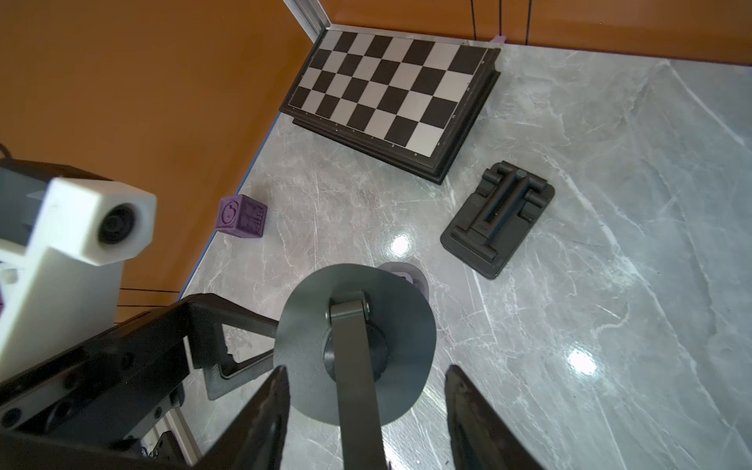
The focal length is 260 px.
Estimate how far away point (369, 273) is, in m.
0.136
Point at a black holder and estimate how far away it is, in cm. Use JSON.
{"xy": [497, 216], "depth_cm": 27.3}
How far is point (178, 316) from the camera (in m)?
0.169
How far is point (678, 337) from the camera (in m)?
0.218
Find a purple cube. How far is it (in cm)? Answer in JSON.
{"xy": [241, 217], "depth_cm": 42.7}
